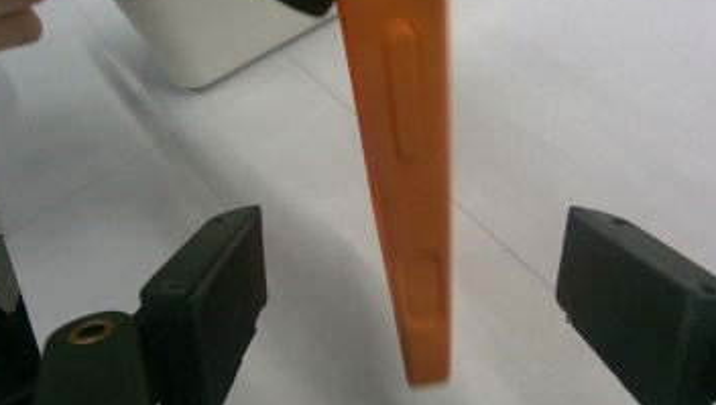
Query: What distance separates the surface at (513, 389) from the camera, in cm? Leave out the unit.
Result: 17.3
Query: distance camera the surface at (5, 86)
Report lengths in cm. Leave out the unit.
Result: 32.7
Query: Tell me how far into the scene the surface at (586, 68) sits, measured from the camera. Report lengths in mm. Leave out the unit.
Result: 260
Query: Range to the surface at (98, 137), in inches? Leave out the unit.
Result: 11.3
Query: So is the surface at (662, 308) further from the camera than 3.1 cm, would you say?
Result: Yes.
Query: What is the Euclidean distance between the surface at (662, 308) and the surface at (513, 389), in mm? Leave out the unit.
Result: 117
